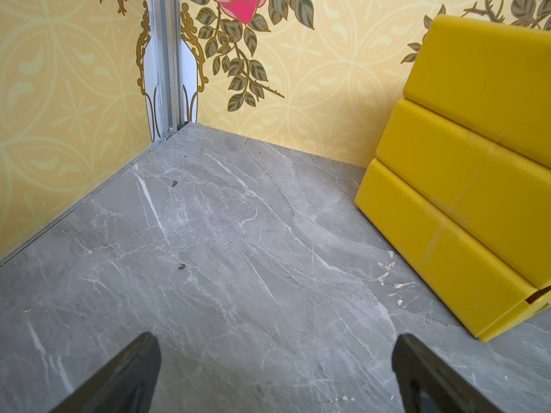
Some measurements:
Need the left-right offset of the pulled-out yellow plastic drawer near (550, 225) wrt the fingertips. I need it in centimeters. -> Probably 20.2 centimeters to the right.
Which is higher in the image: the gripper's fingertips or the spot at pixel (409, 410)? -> The gripper's fingertips are higher in the image.
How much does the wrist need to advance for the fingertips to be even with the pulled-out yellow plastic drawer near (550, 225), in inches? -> Around 3.6 inches to go.
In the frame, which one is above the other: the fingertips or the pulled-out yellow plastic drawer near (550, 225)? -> The pulled-out yellow plastic drawer near (550, 225) appears above the fingertips in the frame.
